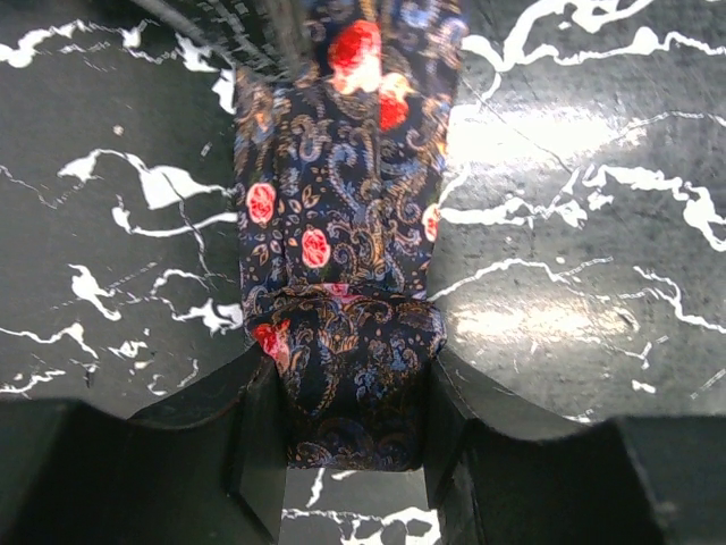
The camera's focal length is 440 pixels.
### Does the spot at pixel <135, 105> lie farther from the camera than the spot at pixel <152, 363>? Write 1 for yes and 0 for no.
0

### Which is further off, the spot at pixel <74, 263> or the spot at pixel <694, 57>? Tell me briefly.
My answer is the spot at pixel <74, 263>.

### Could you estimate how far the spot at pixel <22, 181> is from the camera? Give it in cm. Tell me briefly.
Estimated at 14.9cm.

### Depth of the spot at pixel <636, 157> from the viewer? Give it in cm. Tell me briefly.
Its depth is about 13.9cm.

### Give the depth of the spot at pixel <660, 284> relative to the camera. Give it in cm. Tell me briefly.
Its depth is about 14.9cm.

